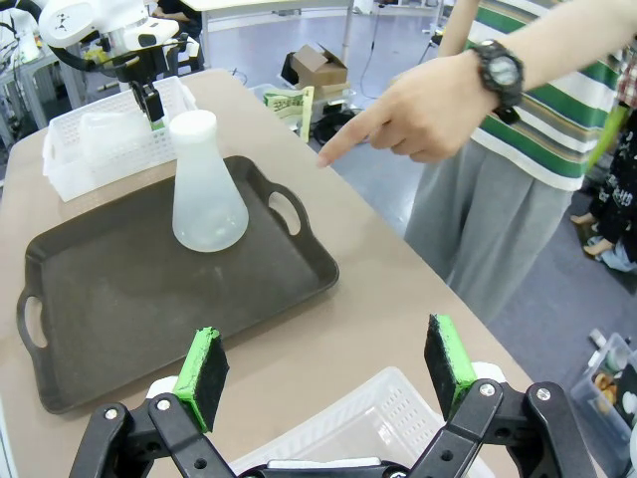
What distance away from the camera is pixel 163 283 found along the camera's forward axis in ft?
1.396

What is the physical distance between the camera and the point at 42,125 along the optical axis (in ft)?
5.669

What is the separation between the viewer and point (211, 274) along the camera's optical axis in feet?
1.444

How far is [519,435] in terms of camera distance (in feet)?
0.263

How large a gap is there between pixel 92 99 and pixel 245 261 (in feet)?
9.492

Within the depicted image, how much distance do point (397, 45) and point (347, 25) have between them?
1451 mm

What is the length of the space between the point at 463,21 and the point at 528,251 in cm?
44.6

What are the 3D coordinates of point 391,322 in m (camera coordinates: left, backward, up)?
(-0.086, -0.419, -0.088)

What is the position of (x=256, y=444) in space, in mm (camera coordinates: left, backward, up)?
(63, -319, -195)

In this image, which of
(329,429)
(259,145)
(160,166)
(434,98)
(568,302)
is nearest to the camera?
(434,98)

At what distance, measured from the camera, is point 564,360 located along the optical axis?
129.4 centimetres

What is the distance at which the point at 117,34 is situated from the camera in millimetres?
426

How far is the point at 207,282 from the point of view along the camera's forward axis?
433mm

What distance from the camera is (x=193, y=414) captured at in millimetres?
97

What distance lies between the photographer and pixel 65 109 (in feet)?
6.393

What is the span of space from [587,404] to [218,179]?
5.332 ft

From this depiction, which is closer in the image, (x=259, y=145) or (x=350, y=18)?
(x=259, y=145)

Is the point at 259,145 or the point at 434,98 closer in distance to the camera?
the point at 434,98

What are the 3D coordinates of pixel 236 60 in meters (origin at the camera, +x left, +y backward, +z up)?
(0.743, -2.864, 1.677)

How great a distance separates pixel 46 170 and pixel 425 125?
1.804 ft

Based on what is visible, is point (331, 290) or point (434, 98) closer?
point (434, 98)

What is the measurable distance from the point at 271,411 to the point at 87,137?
52.4 centimetres

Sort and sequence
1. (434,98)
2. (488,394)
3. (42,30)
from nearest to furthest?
1. (488,394)
2. (434,98)
3. (42,30)
